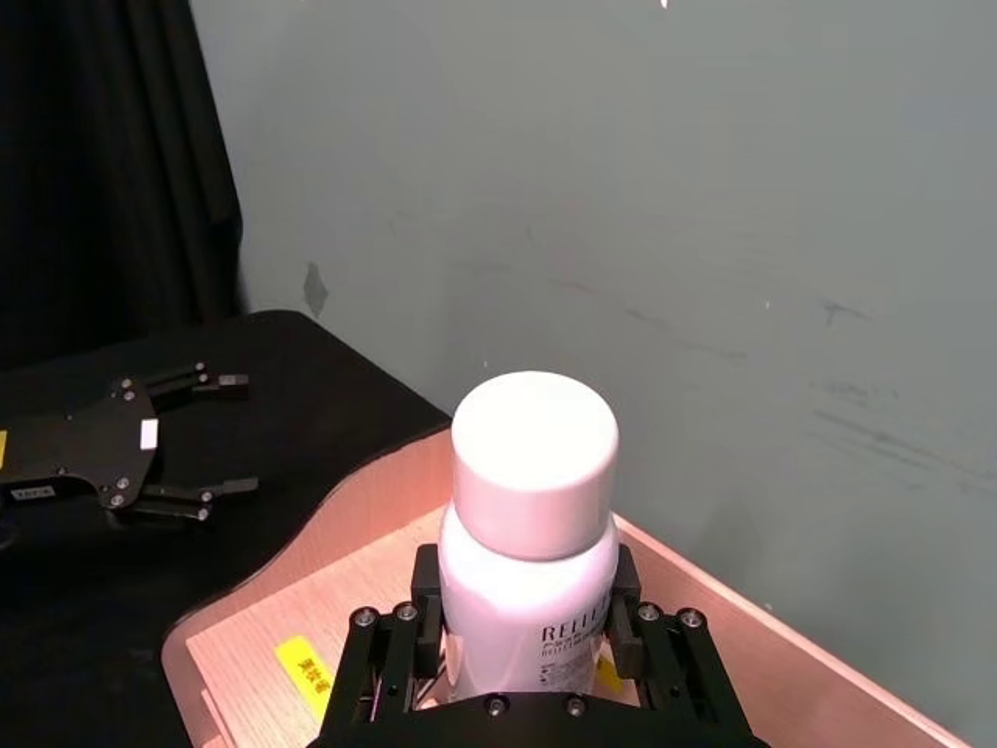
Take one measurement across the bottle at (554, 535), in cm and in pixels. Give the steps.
Real size ≈ 3.9 cm
Edge pixels: (441, 535), (617, 535)
Size in the image = 617 - 441 = 176 px
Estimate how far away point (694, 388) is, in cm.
39.5
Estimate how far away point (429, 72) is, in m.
0.50
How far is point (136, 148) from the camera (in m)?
0.82
